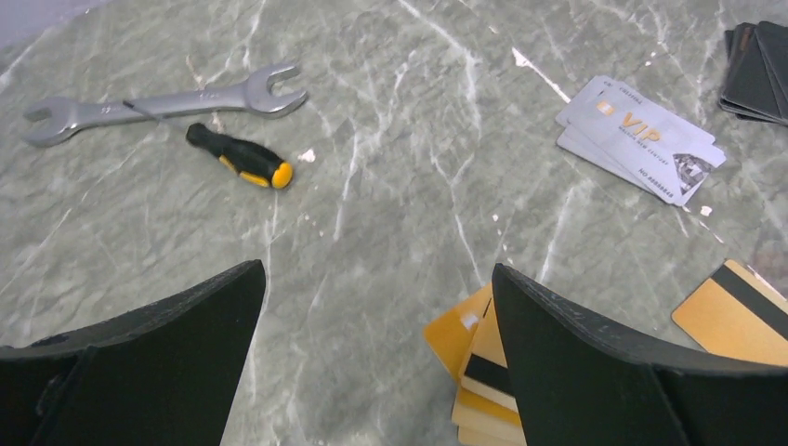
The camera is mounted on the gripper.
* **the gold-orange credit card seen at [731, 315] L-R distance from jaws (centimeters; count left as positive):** -19.1
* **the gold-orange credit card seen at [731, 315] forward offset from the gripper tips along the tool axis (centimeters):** 2.0
